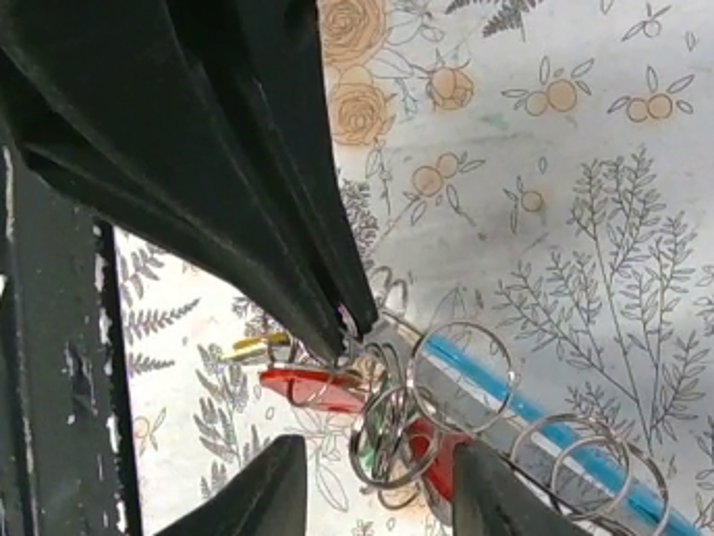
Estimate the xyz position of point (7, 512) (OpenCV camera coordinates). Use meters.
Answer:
(-0.151, 0.105, 0.345)

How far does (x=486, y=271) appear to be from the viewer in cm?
31.4

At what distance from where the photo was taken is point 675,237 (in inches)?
11.74

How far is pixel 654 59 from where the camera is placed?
315mm

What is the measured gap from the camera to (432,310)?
31.6 centimetres

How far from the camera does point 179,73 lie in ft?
0.40

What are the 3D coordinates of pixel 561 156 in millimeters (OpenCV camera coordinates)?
(79, -42, 316)

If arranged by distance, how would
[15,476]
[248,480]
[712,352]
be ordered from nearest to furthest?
[248,480] → [712,352] → [15,476]

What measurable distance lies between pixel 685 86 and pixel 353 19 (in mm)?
137

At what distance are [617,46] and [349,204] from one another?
0.12 m

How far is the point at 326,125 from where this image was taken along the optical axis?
0.15 metres

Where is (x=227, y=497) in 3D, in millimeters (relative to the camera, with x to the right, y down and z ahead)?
(-18, 32, 110)

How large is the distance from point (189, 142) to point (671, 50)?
240 mm

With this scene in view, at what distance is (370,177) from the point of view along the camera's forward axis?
336 millimetres

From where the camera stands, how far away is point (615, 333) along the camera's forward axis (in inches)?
11.66

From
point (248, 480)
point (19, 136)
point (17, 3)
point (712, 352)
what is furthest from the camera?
point (712, 352)

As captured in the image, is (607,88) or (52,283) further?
(52,283)

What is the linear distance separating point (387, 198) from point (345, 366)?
0.15 meters

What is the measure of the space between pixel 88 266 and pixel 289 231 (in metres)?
0.23

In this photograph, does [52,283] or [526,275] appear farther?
[52,283]

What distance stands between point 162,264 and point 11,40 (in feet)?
0.85

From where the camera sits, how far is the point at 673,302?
0.962 ft

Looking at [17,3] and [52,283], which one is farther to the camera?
[52,283]
